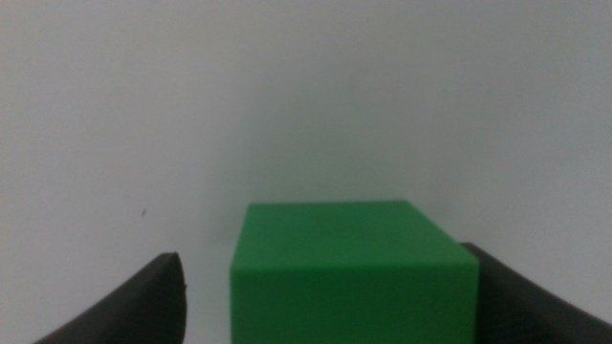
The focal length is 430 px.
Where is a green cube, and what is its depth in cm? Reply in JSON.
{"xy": [351, 273], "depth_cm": 9.9}
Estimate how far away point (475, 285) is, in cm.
10.1
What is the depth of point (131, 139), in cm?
13.7
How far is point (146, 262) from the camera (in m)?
0.142
